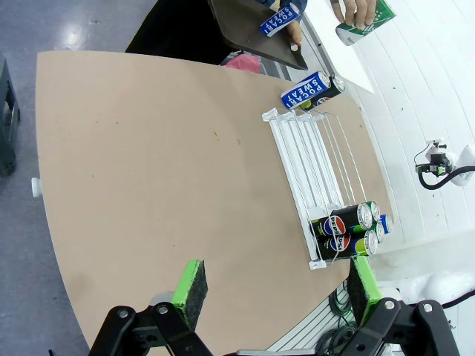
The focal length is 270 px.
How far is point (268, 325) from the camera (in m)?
0.461
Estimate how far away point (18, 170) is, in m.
0.913
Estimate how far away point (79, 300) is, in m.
0.280
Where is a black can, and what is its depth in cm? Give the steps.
Position in the image: (355, 215)
Opposite edges: (350, 205), (354, 226)
Apparent size = sqrt((354 - 350)**2 + (226 - 205)**2) = 21 px
True size ~ 4.3 cm
Distance from the camera = focal length * true size / apparent size = 270 * 4.3 / 21 = 55.3 cm
